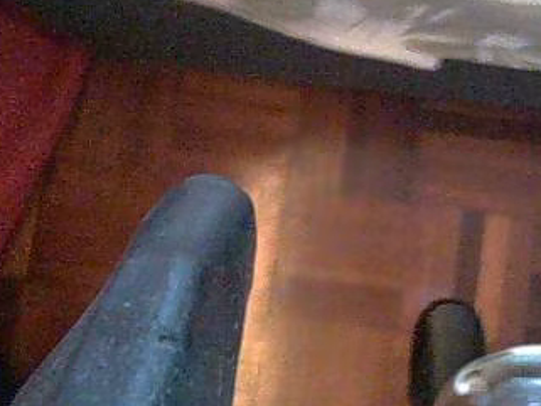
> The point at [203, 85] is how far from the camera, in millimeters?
~737mm.
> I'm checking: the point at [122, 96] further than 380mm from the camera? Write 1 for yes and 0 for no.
1
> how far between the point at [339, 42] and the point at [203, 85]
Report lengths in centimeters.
~30.8cm.
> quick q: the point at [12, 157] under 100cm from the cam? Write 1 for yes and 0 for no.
1
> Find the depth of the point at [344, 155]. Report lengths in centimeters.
~70.1cm.
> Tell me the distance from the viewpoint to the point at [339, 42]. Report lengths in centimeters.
~45.2cm.
